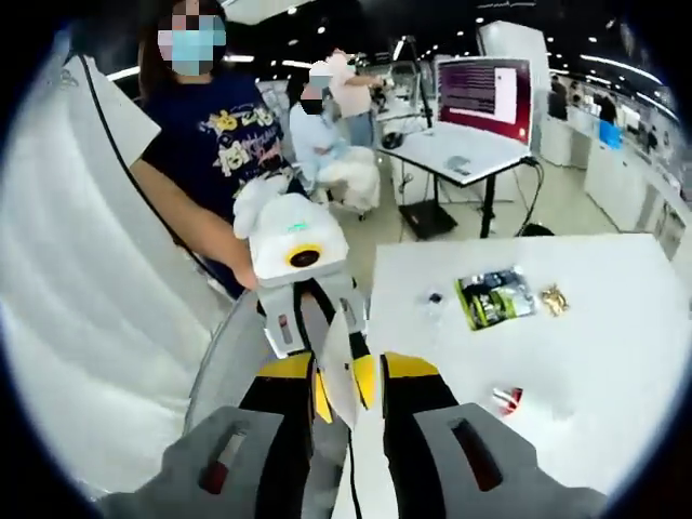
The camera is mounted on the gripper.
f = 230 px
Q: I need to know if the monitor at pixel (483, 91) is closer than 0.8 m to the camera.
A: Yes
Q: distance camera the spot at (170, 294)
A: 17.1 cm
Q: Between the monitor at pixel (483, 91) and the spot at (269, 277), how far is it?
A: 64.0 cm
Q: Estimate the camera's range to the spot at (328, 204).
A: 200.9 cm
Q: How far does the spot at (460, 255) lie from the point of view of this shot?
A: 44.6 cm
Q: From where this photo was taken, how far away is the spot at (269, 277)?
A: 16.9 cm
